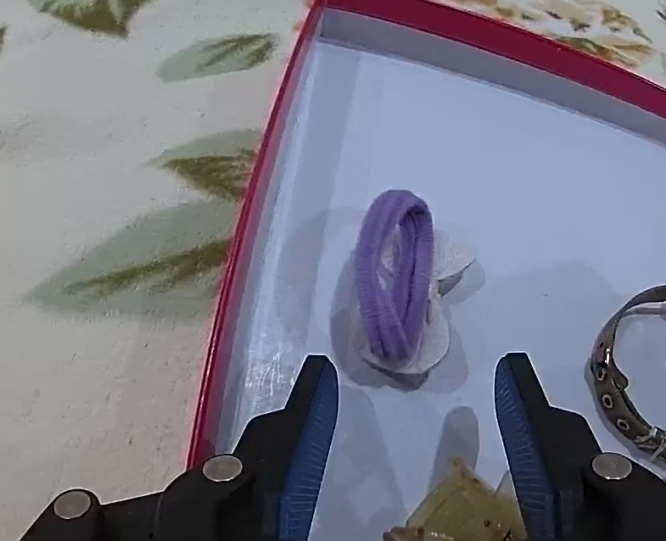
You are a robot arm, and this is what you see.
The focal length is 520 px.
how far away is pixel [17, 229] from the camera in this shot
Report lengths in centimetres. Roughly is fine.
16cm
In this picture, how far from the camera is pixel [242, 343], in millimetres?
137mm
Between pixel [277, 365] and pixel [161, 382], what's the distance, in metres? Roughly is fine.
0.03m
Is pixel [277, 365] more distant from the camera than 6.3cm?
Yep
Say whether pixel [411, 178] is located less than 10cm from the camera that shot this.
Nope
